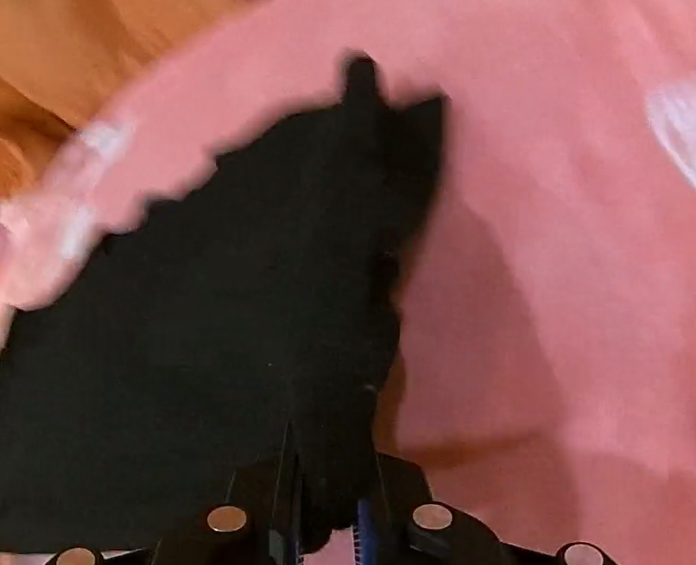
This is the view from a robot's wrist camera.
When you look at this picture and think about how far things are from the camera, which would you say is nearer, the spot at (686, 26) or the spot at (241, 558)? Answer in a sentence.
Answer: Between the spot at (241, 558) and the spot at (686, 26), the nearer to the camera turns out to be the spot at (241, 558).
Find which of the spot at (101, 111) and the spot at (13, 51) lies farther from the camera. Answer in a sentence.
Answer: Given the spot at (101, 111) and the spot at (13, 51), the farther one from the lens is the spot at (101, 111).
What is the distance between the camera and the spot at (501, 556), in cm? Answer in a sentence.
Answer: Along the camera's viewing axis, the spot at (501, 556) is 6.8 centimeters out.
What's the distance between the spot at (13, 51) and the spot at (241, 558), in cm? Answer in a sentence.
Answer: The straight-line distance between the spot at (13, 51) and the spot at (241, 558) is 58.9 centimeters.
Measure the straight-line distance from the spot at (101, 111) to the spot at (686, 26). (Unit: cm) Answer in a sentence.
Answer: The straight-line distance between the spot at (101, 111) and the spot at (686, 26) is 61.5 centimeters.
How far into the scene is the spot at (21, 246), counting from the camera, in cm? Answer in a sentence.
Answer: The camera is separated from the spot at (21, 246) by 60.0 centimeters.
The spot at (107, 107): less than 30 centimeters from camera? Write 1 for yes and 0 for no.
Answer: 0
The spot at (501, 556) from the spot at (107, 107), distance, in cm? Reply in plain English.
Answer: Straight-line distance, the spot at (501, 556) to the spot at (107, 107): 63.4 centimeters.
